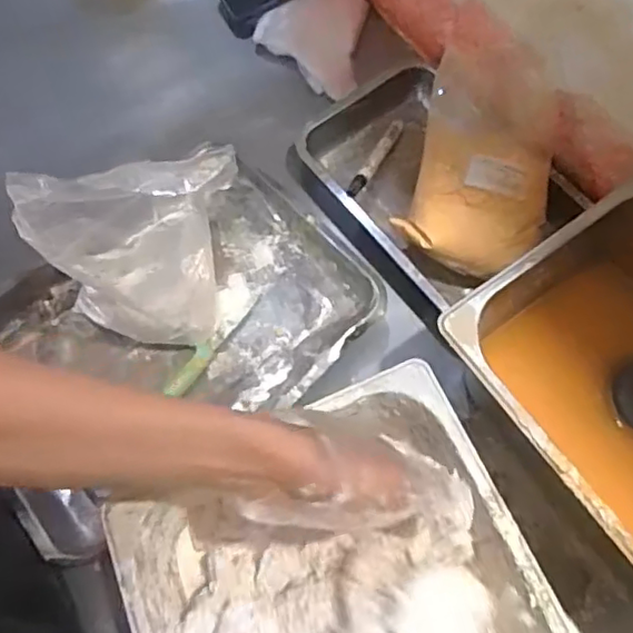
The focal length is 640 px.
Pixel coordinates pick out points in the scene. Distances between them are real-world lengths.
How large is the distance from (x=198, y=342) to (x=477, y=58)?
414 mm

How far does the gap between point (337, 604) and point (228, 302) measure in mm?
322

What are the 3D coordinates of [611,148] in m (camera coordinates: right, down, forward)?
(0.287, -0.166, 0.605)

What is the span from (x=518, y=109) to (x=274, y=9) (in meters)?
0.334

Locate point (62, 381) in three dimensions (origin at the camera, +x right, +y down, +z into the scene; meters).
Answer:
(-0.148, 0.035, 0.383)

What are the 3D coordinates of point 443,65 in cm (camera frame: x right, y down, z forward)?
(13.9, -27.7, 67.5)

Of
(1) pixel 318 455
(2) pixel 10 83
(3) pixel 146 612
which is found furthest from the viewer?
(2) pixel 10 83

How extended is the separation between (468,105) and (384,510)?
1.574 ft

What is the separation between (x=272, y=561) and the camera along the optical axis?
1.613ft

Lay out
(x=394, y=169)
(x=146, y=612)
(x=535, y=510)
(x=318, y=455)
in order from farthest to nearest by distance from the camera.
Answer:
(x=394, y=169) > (x=535, y=510) > (x=146, y=612) > (x=318, y=455)

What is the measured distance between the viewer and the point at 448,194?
2.017 ft

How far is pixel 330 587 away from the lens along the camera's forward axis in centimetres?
45.1

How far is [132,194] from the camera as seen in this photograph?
1.556 feet

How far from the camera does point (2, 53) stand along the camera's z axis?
840 millimetres

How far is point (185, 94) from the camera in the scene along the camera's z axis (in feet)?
2.550

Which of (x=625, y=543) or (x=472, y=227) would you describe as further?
(x=472, y=227)

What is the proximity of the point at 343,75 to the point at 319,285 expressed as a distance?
29.4 centimetres

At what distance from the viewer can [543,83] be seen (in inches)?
24.27

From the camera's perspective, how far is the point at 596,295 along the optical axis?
0.605 meters

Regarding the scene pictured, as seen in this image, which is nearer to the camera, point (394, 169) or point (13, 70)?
point (394, 169)

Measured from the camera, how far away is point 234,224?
27.47 inches

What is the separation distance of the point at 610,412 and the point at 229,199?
44.7 centimetres

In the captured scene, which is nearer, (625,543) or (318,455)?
(318,455)
